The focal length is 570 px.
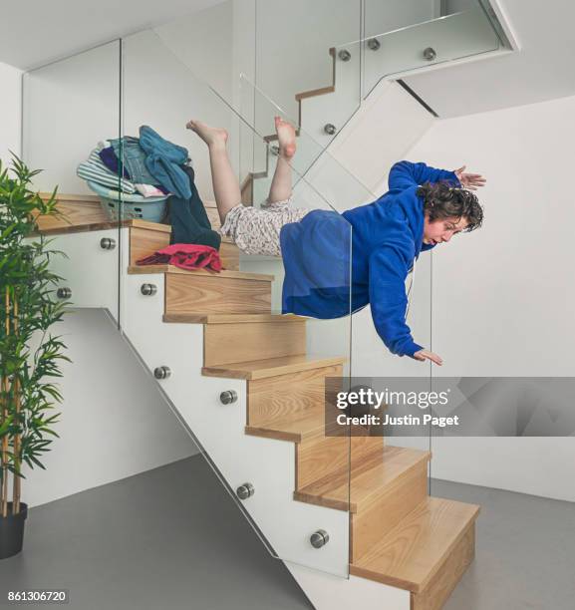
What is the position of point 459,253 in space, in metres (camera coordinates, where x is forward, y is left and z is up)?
(3.43, -1.03, 0.31)

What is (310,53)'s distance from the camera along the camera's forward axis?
10.3 ft

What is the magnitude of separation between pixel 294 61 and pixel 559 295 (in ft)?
6.38

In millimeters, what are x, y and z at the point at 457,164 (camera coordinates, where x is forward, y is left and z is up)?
(3422, -1015, 834)

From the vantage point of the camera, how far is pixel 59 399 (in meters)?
2.76

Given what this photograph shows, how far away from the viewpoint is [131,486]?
10.3 ft

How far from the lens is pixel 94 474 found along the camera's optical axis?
3.10m

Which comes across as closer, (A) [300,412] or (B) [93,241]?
(A) [300,412]

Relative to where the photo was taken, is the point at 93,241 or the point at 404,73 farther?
the point at 404,73

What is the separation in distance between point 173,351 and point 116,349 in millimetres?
1183

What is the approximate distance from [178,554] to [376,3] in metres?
2.92

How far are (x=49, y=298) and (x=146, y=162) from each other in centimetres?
73

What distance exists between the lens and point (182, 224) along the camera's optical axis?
96.7 inches

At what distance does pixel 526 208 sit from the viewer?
127 inches

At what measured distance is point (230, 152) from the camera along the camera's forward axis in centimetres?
232

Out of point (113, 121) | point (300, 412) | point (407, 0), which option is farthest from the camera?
point (407, 0)

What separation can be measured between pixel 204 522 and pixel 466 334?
1.83 metres

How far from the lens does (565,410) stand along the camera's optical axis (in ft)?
10.3

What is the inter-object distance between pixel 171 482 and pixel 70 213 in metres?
1.59

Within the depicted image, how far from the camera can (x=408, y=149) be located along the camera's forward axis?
353 centimetres

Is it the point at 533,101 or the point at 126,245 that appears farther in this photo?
the point at 533,101

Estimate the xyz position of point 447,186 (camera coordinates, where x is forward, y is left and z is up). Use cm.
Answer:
(234, -65, 48)

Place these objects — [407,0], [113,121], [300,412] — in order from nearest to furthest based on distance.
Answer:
[300,412] < [113,121] < [407,0]
